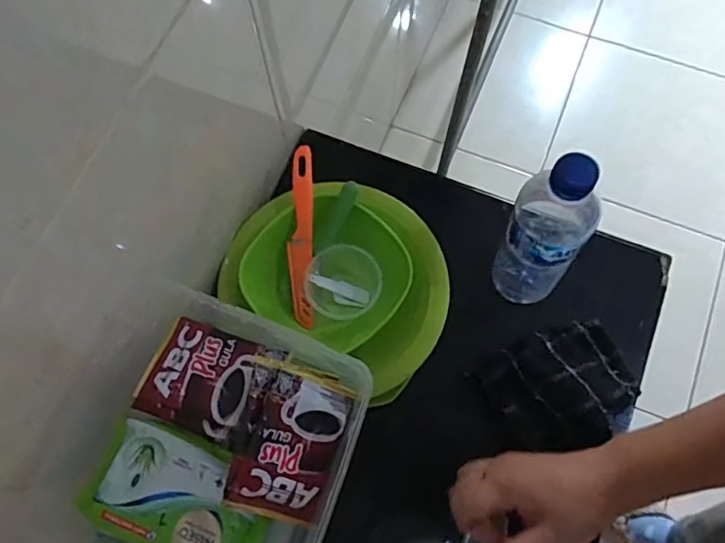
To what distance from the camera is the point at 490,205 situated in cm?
64.0

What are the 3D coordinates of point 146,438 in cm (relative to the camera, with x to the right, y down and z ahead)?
(-16.3, 12.6, 41.0)

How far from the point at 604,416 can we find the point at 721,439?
18.1 centimetres

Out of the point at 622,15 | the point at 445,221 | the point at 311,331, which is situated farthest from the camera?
the point at 622,15

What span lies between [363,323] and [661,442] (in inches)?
11.48

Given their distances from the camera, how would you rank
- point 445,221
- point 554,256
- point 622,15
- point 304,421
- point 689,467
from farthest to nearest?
point 622,15
point 445,221
point 554,256
point 304,421
point 689,467

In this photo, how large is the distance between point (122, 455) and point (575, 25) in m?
1.336

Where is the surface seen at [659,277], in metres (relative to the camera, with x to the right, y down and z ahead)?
(0.321, 0.007, 0.613)

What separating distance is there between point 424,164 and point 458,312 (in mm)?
612

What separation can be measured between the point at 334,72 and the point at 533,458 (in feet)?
3.228

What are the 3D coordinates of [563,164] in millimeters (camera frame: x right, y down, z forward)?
(143, -77, 405)

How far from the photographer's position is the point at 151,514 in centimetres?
38.9

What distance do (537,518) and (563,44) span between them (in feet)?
4.120

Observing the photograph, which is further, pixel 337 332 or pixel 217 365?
pixel 337 332

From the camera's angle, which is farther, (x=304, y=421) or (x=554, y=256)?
(x=554, y=256)

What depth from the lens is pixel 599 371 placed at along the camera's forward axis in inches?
21.31

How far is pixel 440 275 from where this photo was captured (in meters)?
0.579

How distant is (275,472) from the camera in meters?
0.390

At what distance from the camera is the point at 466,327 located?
0.673 metres

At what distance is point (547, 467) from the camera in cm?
38.4

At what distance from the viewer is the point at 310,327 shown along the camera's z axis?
22.56 inches

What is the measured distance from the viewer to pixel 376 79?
47.07 inches

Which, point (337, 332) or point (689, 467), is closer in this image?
point (689, 467)
